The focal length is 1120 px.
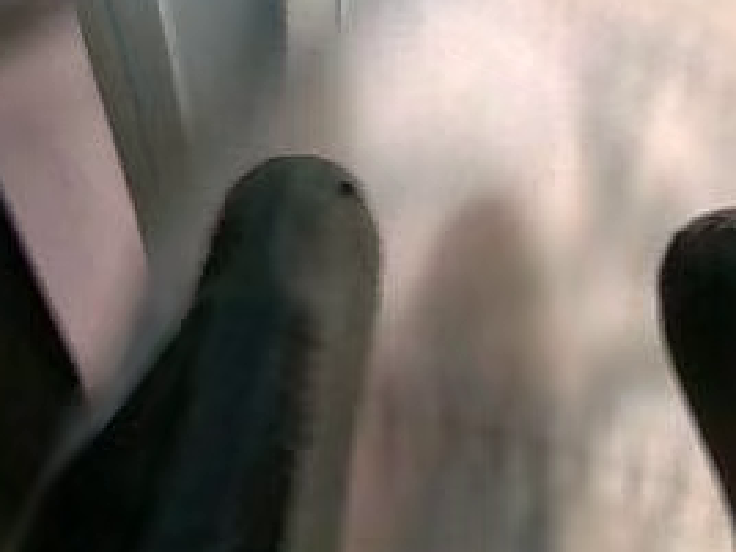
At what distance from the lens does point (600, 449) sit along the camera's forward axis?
0.416 ft

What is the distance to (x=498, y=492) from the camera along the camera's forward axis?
125 mm

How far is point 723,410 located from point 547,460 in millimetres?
45

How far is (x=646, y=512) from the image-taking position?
0.410 ft

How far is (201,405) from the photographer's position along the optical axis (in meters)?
0.065

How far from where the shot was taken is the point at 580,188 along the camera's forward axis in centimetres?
14.1

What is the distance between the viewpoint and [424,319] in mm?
131

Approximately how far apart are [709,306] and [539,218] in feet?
0.162

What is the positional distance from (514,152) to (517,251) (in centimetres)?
1.4

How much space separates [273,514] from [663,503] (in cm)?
7.8

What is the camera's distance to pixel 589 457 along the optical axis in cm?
12.7

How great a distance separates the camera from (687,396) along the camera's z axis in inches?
3.83

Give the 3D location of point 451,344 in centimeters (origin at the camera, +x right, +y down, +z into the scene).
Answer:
(1.0, 0.8, 13.0)

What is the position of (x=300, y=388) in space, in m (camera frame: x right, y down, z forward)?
(-0.004, 0.007, 0.067)

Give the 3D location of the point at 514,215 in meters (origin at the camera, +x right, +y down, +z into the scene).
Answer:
(0.018, -0.008, 0.138)

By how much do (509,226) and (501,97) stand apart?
0.063 feet

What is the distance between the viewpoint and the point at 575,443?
0.127m

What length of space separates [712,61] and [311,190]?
0.216 ft
